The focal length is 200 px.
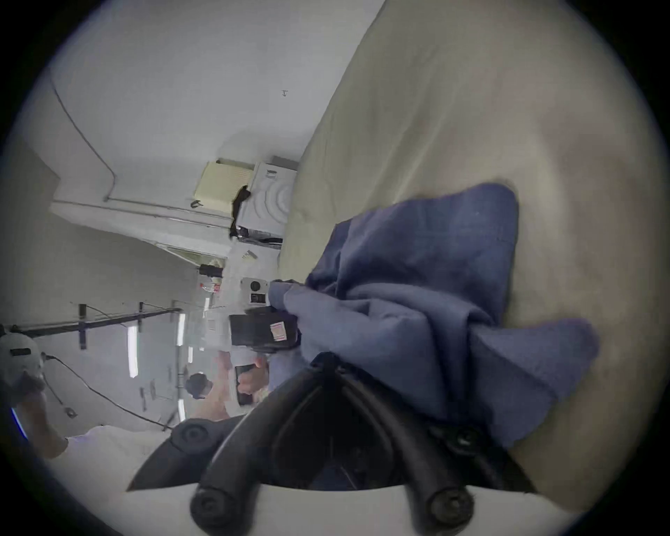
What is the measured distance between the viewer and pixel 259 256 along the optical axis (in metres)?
1.216

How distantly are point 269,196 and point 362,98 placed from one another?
120.1cm

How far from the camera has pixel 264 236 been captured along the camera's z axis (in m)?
1.300

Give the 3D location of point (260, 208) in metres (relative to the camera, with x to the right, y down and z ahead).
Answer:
(-0.511, -0.407, 1.254)

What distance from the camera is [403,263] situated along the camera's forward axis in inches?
4.29

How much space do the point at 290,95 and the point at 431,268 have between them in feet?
4.145

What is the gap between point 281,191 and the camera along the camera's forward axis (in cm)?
132.7

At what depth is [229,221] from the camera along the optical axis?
195.9cm

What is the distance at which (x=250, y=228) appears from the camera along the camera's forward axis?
121.3 cm

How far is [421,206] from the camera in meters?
0.105

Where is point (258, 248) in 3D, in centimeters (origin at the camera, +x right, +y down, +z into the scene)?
(-49.6, -12.9, 122.1)

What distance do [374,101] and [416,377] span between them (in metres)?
0.273

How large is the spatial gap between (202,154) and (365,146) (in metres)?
1.896

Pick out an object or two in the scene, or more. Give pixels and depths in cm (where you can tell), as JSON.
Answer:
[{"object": "point", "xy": [327, 358]}, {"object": "shirt", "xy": [416, 271], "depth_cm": 10.3}]

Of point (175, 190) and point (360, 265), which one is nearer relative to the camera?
point (360, 265)

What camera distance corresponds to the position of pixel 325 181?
0.333 m

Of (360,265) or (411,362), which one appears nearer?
(411,362)

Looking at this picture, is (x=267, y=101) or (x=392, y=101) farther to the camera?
(x=267, y=101)
